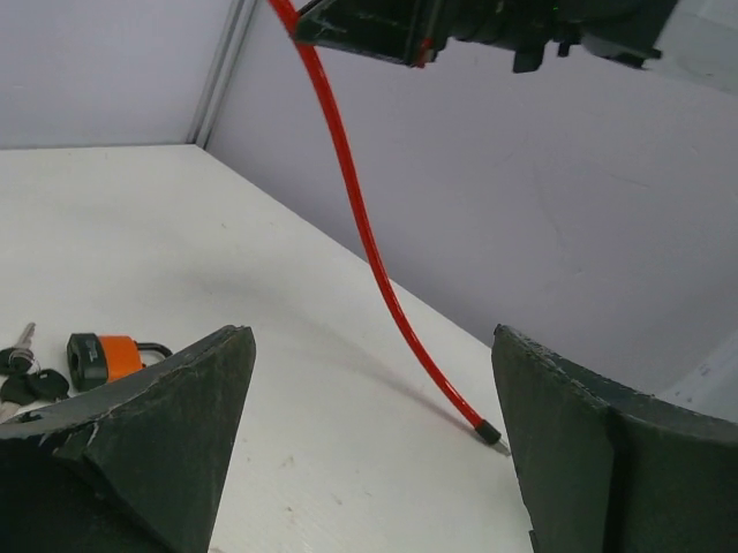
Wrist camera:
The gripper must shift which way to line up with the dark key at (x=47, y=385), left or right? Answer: left
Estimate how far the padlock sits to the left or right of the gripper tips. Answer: 19.3 cm to the left
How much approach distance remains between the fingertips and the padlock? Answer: approximately 7.6 cm
